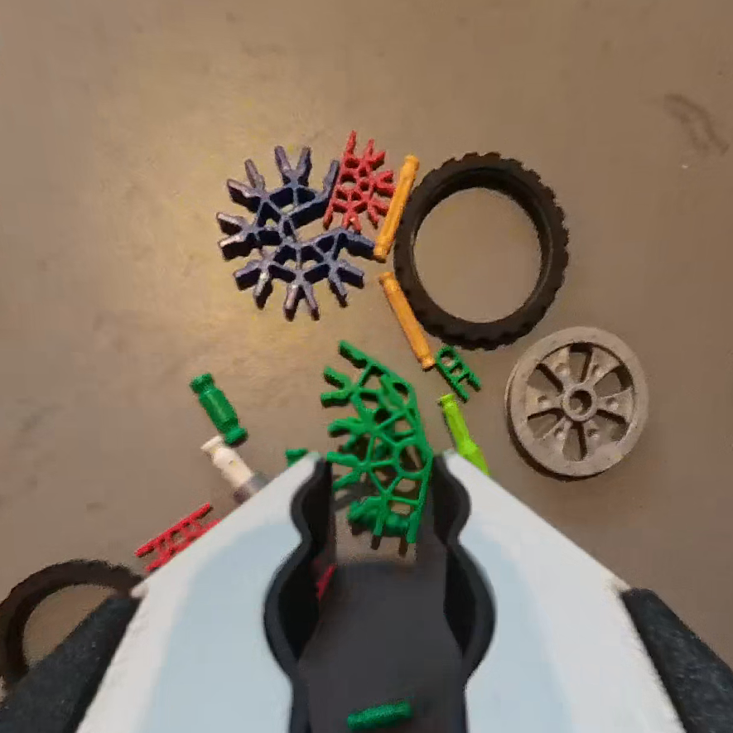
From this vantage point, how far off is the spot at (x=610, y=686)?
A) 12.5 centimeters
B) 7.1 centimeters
B
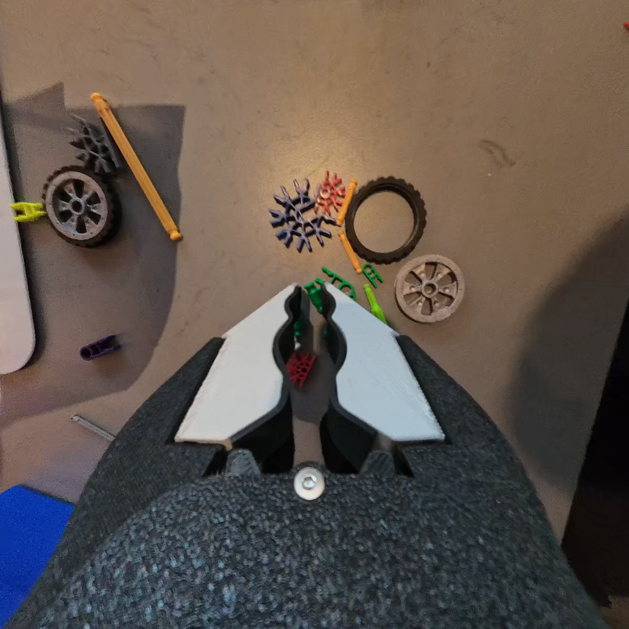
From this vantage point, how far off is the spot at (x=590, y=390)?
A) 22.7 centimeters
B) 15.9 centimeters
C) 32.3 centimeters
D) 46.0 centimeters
B
